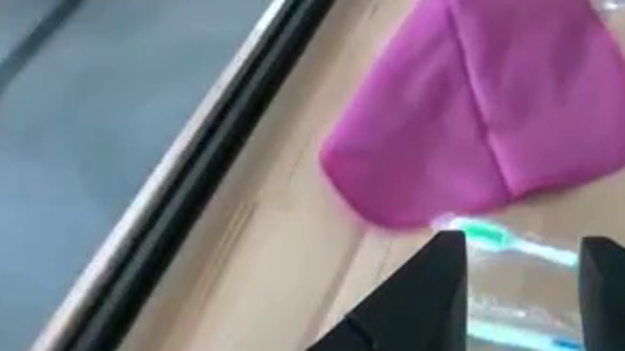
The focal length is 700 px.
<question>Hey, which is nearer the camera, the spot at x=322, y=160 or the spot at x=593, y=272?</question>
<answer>The spot at x=593, y=272.</answer>
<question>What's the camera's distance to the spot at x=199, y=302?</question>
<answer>384 millimeters.</answer>
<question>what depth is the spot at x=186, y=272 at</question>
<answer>397 millimeters.</answer>
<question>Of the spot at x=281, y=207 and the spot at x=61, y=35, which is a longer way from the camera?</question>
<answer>The spot at x=61, y=35.</answer>
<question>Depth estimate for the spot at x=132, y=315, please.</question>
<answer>387 millimeters.</answer>
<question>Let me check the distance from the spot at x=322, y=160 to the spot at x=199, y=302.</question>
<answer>97 millimeters.</answer>
